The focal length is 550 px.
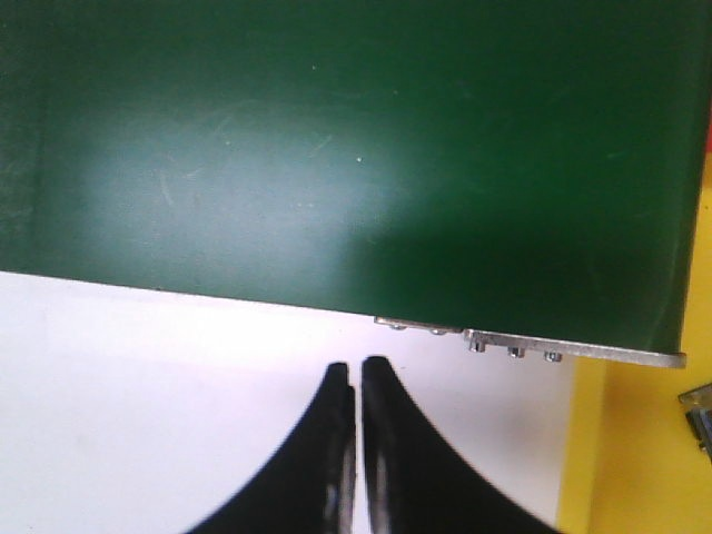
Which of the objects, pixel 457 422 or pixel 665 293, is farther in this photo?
pixel 457 422

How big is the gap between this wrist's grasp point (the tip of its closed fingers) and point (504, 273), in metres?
0.10

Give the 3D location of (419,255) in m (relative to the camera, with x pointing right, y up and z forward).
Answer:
(0.025, 0.000, 0.203)

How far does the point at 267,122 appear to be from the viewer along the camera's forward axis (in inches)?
8.12

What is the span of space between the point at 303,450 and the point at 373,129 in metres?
0.14

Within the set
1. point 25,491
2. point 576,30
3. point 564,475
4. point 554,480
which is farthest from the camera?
point 25,491

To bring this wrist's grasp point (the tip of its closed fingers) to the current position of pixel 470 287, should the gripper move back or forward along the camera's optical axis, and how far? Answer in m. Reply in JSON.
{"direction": "forward", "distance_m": 0.085}

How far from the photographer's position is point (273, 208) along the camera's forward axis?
0.679 feet

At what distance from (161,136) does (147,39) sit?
0.04 metres

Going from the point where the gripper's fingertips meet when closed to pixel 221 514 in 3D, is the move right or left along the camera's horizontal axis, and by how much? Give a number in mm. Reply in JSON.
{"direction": "left", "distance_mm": 18}

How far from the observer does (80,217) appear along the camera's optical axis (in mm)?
213

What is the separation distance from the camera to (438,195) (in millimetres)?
202

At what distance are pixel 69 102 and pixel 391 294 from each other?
0.14m

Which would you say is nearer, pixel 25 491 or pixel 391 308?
pixel 391 308

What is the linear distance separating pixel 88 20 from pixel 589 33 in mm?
185

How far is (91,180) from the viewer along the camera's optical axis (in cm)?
21.2

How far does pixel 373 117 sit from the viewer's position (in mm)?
203

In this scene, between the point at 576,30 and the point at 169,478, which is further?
the point at 169,478

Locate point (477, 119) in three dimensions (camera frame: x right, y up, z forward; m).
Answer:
(0.046, 0.049, 0.200)

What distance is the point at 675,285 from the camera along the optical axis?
7.78 inches

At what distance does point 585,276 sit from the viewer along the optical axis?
198 mm

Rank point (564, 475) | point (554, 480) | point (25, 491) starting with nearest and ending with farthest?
point (564, 475)
point (554, 480)
point (25, 491)

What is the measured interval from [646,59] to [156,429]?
0.28 meters

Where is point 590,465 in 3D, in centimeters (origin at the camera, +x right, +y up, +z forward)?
(10.2, -9.1, 23.8)

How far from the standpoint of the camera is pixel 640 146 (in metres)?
0.20

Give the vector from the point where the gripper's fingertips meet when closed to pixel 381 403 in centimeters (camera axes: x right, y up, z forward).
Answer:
(0.2, 0.7, -2.4)
